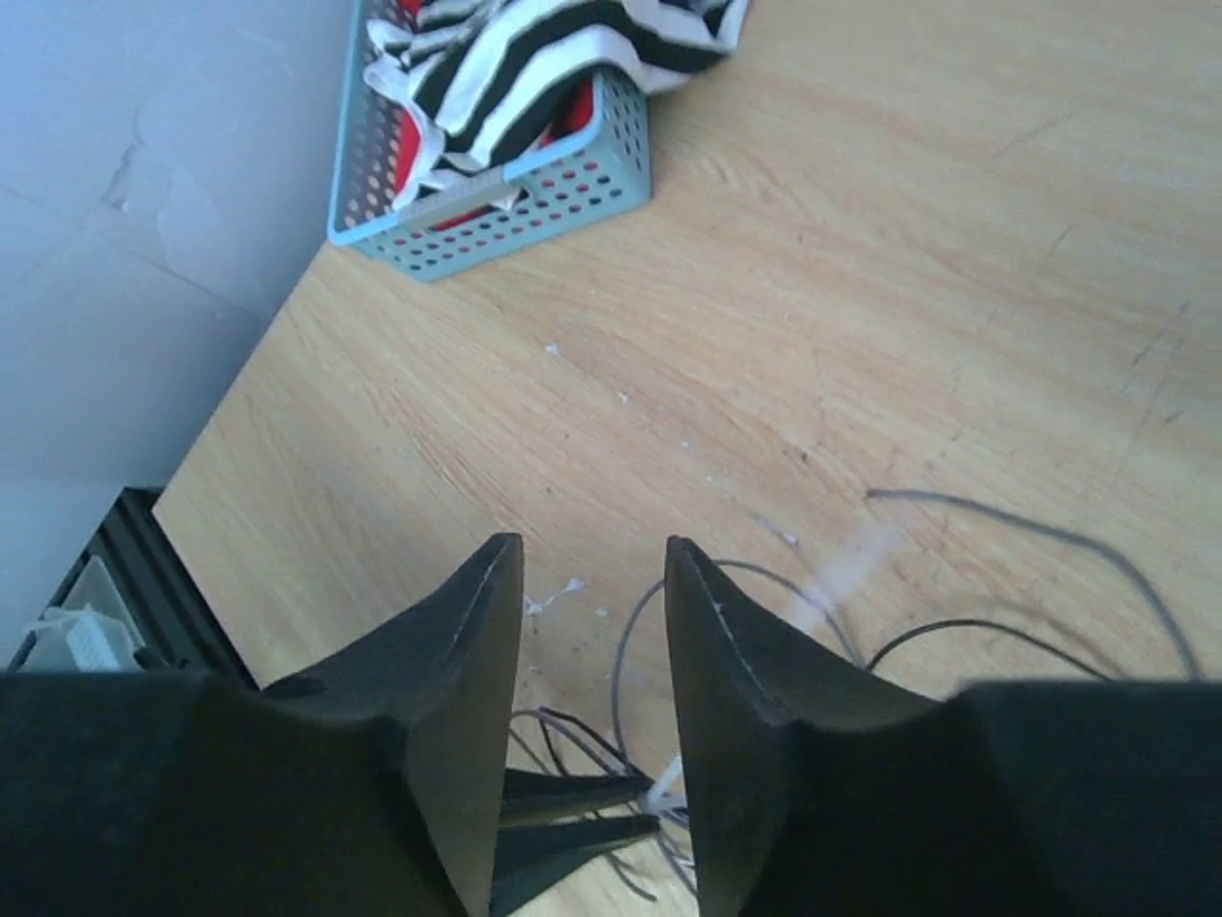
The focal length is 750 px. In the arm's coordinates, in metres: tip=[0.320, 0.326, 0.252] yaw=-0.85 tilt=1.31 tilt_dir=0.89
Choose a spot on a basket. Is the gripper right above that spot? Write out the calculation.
Basket: pixel (583, 180)
Where the gripper would land: (879, 672)
Gap right in the image ≈ -0.118 m
Gap up in the image ≈ 0.284 m
Image right, in the arm's axes = (cos(yaw), sin(yaw)) = (cos(-0.85), sin(-0.85)) = (0.660, -0.751)
Image up, in the arm's axes = (-sin(yaw), cos(yaw)) = (0.751, 0.660)
Move = gap right · image right + gap up · image up = -0.118 · (0.660, -0.751) + 0.284 · (0.751, 0.660) = (0.135, 0.276) m
Target = tip + move = (0.320, 0.326) + (0.135, 0.276) = (0.455, 0.602) m
Length of the move = √(0.135² + 0.276²) = 0.307 m
Lined up (within 0.02 m)? 0.307 ≥ 0.02, so no
